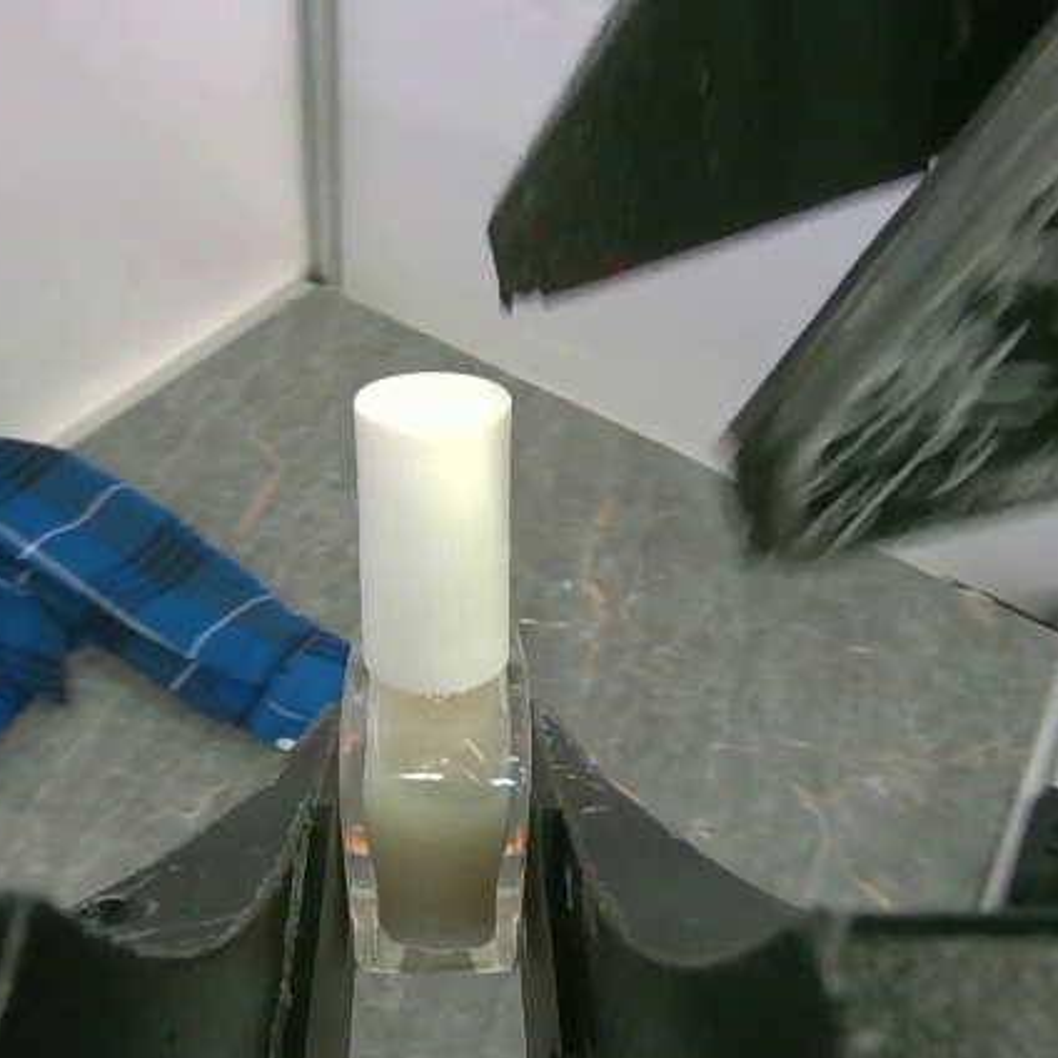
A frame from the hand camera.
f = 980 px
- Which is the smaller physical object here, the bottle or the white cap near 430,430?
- the white cap
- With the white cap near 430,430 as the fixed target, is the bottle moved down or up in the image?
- up
